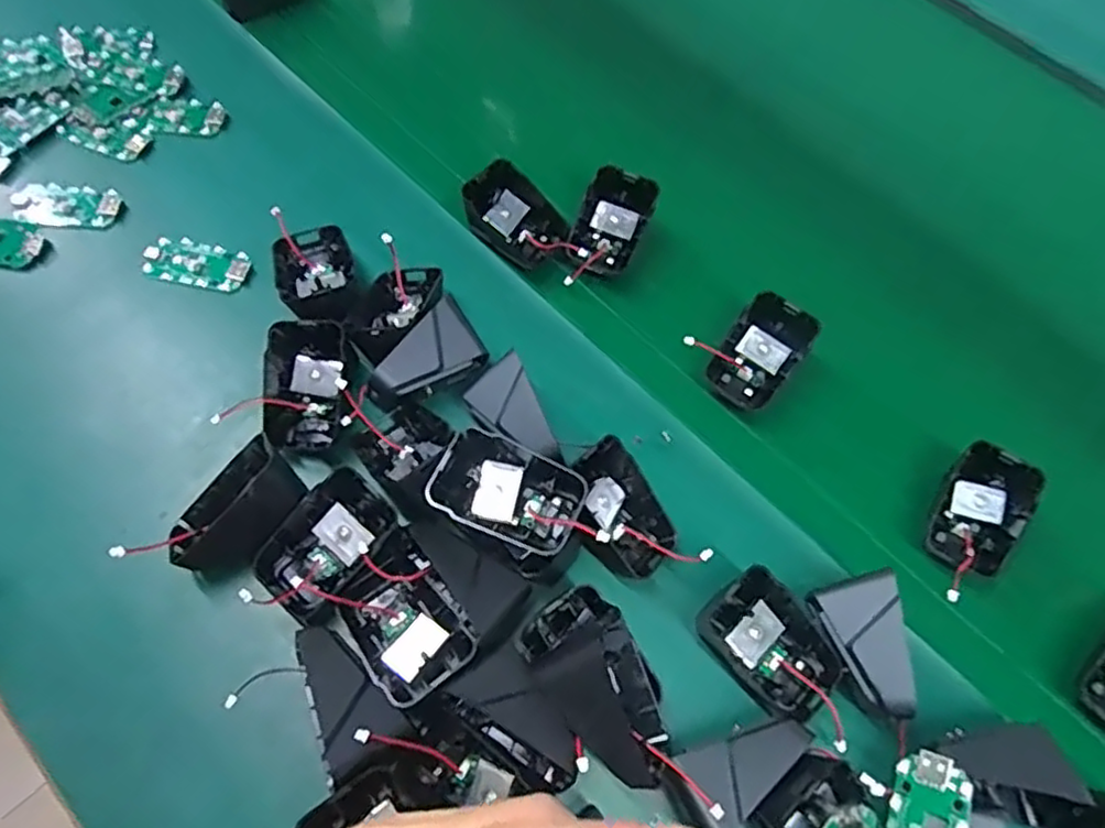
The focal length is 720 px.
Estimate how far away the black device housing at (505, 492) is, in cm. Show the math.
Edges: (438, 464), (577, 520)
True size ~ 7.3 cm
Size in the image = sqrt((577 - 438)**2 + (520 - 464)**2) = 150 px
Distance = focal length * true size / size in the image = 720 * 7.3 / 150 = 35.0 cm
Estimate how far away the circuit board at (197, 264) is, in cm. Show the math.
Edges: (142, 252), (250, 273)
True size ~ 6.8 cm
Size in the image = sqrt((250 - 142)**2 + (273 - 252)**2) = 110 px
Distance = focal length * true size / size in the image = 720 * 6.8 / 110 = 44.5 cm
